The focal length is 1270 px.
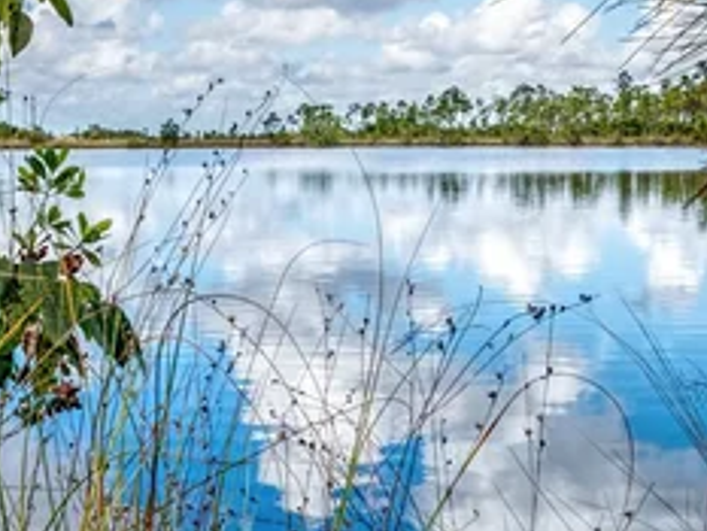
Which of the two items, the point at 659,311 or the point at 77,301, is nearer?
the point at 77,301

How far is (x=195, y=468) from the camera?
4539 millimetres

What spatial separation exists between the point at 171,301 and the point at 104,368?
1.61 ft

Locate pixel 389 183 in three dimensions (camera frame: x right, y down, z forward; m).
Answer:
(1.08, -2.39, 37.09)

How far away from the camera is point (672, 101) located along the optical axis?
281 centimetres

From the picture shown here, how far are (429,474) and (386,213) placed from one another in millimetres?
17671

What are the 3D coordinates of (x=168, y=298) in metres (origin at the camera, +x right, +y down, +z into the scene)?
(-0.44, 0.08, 3.23)

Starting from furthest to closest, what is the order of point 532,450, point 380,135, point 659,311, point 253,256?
point 380,135 > point 253,256 > point 659,311 > point 532,450

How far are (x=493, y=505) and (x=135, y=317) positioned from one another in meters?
2.93

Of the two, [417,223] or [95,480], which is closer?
[95,480]

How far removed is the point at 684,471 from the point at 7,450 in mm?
3154

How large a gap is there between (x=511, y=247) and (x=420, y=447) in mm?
11192

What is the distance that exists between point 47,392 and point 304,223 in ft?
61.8

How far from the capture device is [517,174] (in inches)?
1668

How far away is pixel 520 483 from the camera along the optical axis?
571cm

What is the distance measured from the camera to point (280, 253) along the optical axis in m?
15.3

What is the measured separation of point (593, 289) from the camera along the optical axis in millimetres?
12093

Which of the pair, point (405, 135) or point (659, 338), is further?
point (405, 135)

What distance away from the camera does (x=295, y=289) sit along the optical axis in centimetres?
1177

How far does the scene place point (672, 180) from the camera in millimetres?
35574

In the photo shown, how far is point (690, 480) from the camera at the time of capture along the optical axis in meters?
6.01

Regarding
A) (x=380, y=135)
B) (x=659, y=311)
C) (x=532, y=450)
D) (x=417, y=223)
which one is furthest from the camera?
(x=380, y=135)

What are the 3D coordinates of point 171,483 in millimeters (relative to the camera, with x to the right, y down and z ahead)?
(-301, 366, 2268)
